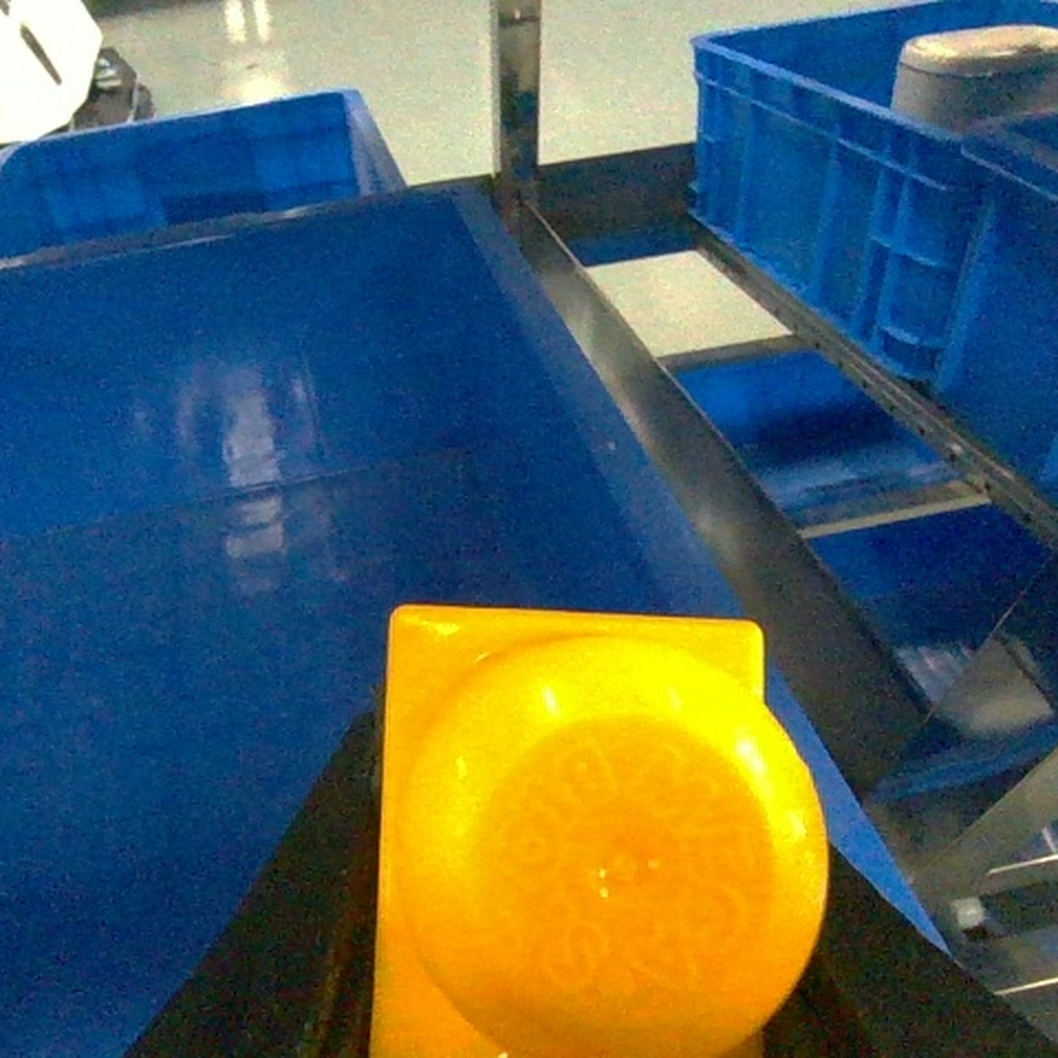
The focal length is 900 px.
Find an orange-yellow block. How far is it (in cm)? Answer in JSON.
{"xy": [600, 849], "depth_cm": 6.1}
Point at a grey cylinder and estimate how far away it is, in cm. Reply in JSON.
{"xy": [995, 67], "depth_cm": 68.6}
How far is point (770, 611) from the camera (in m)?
0.427
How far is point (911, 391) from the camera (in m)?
0.618
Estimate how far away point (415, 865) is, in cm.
6.6
